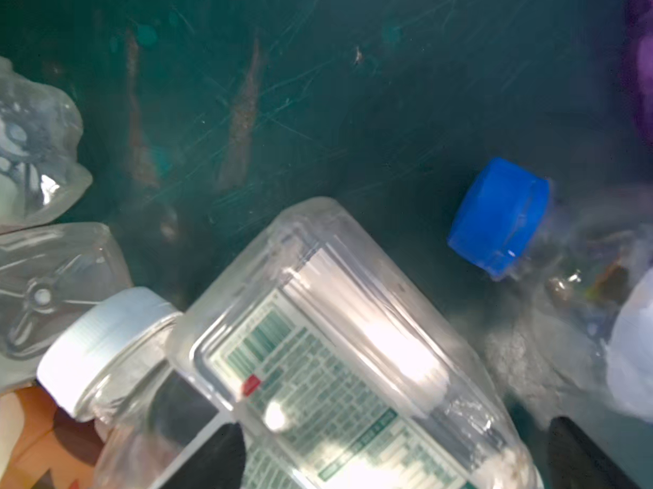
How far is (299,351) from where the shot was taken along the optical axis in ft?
0.313

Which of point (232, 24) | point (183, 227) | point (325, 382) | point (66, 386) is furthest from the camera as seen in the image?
point (183, 227)

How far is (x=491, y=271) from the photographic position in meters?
0.099

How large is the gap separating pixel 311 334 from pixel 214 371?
28mm

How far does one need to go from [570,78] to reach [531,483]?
124 millimetres

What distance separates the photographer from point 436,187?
13.3 centimetres

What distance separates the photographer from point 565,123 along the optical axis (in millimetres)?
116

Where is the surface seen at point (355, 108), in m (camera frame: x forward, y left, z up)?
(0.137, -0.012, 0.049)

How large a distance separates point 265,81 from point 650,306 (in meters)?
0.142

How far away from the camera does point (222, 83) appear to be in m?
0.150

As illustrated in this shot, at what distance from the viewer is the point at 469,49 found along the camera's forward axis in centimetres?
12.2

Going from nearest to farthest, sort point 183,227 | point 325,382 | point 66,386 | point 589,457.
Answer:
point 589,457
point 325,382
point 66,386
point 183,227

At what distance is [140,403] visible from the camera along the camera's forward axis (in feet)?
0.403

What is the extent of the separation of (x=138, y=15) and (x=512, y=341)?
0.192 meters

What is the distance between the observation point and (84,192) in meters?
0.159

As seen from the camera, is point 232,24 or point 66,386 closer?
point 66,386

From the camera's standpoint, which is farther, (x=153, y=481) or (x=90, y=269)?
(x=90, y=269)

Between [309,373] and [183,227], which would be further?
[183,227]

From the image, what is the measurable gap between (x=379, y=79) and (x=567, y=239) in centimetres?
8.5

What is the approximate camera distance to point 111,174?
170 millimetres

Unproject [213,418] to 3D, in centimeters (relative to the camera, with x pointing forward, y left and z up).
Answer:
(10.9, 3.1, -4.6)

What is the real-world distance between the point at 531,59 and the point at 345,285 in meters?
0.101

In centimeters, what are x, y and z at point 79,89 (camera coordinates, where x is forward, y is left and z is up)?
(16.7, 10.1, 6.1)
